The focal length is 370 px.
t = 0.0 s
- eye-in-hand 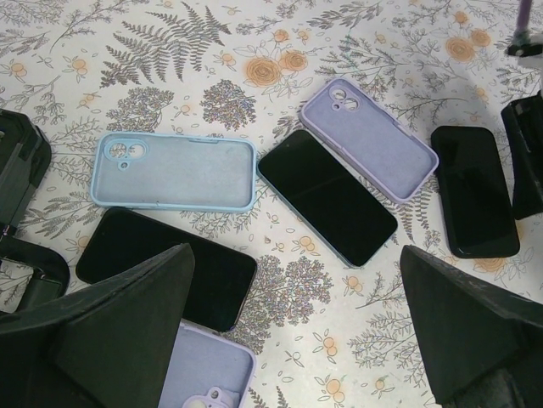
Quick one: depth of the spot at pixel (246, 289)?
Roughly 330 mm.
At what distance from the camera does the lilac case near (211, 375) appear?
Roughly 309 mm.
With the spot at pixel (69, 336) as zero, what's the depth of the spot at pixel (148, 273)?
Roughly 37 mm.
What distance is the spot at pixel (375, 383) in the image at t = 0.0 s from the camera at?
Roughly 318 mm.
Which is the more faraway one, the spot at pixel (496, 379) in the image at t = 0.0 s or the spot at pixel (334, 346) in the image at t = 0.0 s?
The spot at pixel (334, 346) in the image at t = 0.0 s.
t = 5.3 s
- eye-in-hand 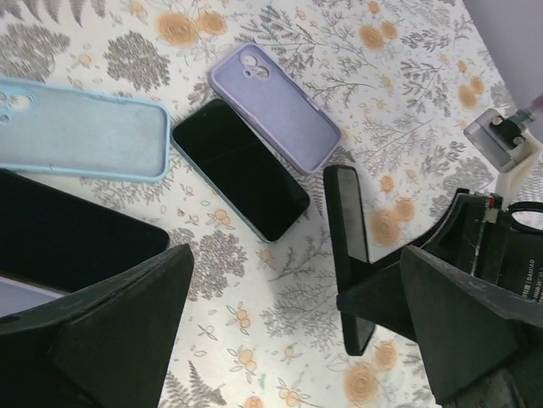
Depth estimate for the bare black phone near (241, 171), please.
Roughly 366 mm.
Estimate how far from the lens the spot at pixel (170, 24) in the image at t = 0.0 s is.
Roughly 427 mm.
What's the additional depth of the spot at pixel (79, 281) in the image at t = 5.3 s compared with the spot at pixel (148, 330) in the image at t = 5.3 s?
Roughly 180 mm.
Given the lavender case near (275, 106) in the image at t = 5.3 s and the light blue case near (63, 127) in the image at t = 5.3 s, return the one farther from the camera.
The lavender case.
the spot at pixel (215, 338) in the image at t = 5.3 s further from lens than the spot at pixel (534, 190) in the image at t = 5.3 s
No.
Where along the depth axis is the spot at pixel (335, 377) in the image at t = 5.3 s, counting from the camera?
Roughly 356 mm.
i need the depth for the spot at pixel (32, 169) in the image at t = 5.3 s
Roughly 301 mm.
